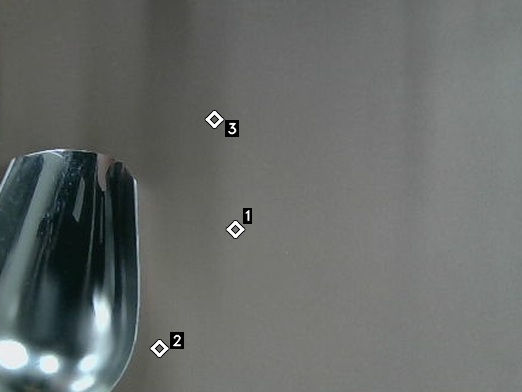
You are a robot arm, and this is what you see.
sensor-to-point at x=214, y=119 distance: 33 centimetres
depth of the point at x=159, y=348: 33 centimetres
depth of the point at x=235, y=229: 33 centimetres
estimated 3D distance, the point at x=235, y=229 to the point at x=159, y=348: 8 centimetres
